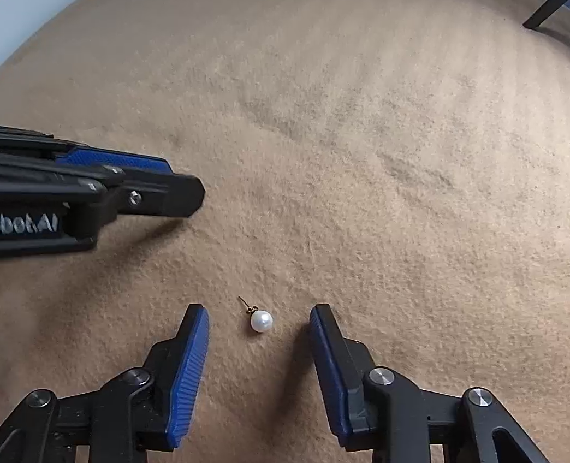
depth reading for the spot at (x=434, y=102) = 176 mm
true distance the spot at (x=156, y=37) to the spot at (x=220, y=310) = 241 mm
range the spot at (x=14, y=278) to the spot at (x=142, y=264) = 96 mm
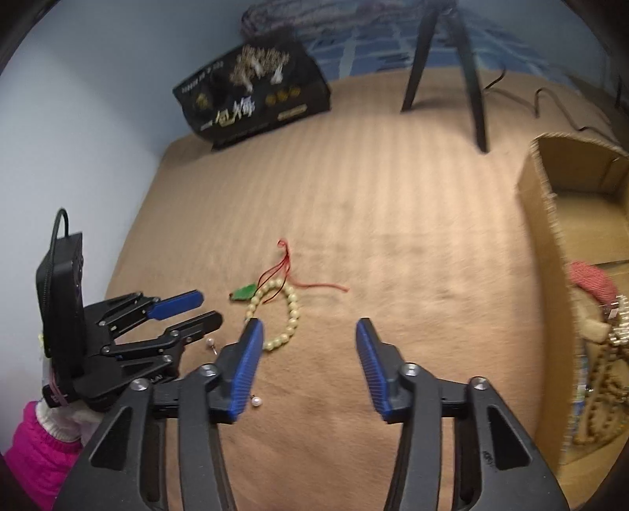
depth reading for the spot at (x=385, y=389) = 68 mm
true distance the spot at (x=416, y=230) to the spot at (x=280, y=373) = 162 mm
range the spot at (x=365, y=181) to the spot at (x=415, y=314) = 139 mm
